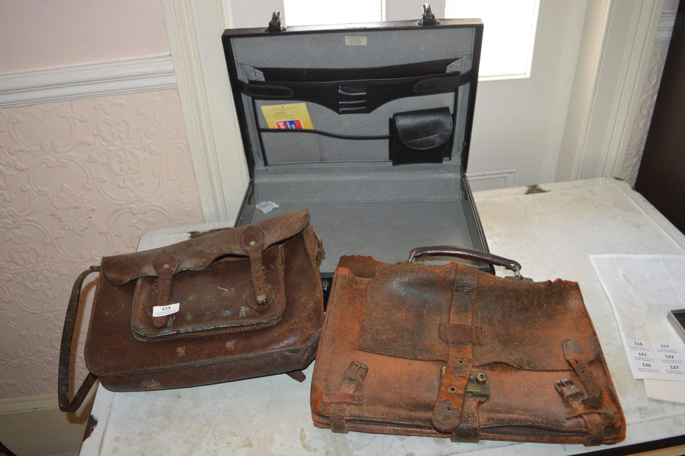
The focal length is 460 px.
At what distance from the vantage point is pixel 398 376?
768mm

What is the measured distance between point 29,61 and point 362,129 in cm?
83

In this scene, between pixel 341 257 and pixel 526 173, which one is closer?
pixel 341 257

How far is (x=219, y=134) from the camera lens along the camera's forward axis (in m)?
1.23

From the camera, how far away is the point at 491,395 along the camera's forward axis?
0.74m

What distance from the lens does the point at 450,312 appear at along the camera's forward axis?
2.71 feet

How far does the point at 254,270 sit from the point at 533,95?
3.42 ft

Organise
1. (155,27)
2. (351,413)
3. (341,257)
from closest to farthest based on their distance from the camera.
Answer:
(351,413) → (341,257) → (155,27)

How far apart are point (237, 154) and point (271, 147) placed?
102 millimetres

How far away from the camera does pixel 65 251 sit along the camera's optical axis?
1367 mm

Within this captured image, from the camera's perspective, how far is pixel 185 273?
2.97 ft

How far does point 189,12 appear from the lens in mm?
1073

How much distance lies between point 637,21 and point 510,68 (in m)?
0.33

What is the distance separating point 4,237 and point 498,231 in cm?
140

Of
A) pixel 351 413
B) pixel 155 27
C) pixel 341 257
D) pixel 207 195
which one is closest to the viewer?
pixel 351 413

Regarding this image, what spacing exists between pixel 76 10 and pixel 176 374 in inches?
34.0

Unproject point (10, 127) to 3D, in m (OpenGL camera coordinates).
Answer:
(-0.86, 0.26, -1.17)

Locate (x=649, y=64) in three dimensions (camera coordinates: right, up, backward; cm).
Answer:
(86, 46, -128)

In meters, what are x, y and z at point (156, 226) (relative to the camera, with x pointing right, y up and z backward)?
(-0.56, 0.00, -1.37)

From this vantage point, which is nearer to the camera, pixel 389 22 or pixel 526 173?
pixel 389 22

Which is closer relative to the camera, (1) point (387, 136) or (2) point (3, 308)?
(1) point (387, 136)

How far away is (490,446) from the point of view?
762 millimetres

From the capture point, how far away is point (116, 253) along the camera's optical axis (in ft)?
4.57
